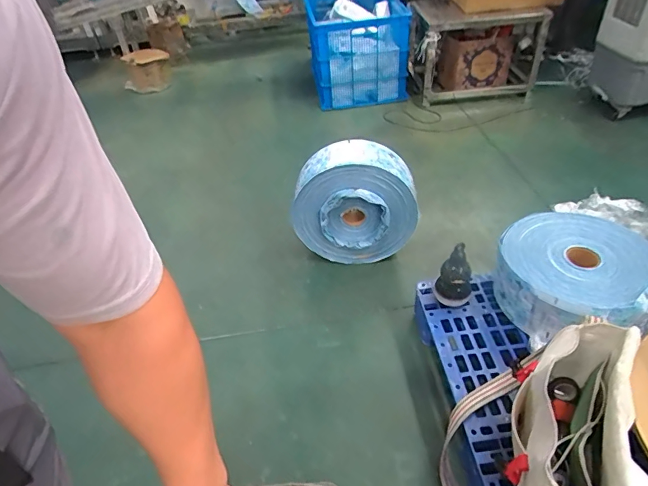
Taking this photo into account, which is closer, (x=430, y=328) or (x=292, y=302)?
(x=430, y=328)

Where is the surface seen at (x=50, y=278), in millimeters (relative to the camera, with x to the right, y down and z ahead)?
(-188, 24, 296)

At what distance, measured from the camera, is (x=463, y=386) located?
1.132m

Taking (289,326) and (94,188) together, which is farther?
(289,326)

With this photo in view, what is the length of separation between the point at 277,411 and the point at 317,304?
0.426 m

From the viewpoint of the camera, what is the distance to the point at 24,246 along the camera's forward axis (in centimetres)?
27.2

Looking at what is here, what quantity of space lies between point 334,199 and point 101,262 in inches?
47.43

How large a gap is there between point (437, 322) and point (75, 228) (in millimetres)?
1145

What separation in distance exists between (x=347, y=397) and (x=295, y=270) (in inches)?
23.84

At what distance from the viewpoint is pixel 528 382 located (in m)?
0.967

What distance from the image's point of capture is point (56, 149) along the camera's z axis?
0.268 meters

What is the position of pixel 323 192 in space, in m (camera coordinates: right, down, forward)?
(-0.003, -0.173, 1.487)

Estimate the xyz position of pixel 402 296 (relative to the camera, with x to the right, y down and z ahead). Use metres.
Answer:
(0.279, 0.191, 1.540)

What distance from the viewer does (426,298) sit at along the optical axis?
1.346 m

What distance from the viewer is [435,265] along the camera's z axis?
180.3 cm

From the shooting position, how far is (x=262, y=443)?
1.198 meters

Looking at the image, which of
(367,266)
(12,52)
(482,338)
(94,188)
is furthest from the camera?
(367,266)

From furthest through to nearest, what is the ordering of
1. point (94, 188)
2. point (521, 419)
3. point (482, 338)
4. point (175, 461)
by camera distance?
1. point (482, 338)
2. point (521, 419)
3. point (175, 461)
4. point (94, 188)

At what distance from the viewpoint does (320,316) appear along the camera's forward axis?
150.8cm

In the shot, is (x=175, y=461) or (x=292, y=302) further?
(x=292, y=302)

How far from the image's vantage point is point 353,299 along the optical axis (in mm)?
1557

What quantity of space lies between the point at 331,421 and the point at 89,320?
100.2 cm

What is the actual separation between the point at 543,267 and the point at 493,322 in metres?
0.216
